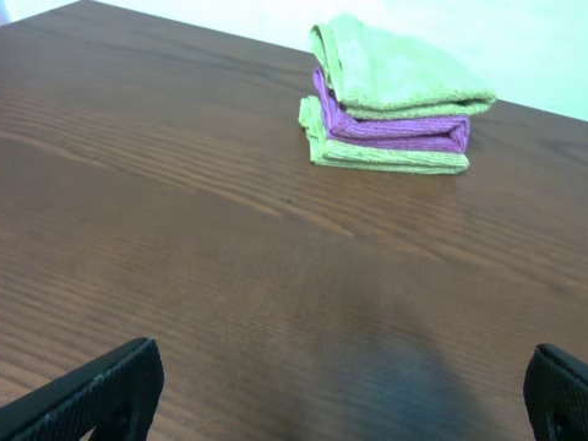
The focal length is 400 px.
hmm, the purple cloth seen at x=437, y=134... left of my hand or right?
Right
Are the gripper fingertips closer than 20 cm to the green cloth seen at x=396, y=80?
No
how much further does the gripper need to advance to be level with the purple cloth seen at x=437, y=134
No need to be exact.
12 in
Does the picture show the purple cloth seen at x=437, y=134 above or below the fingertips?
Above
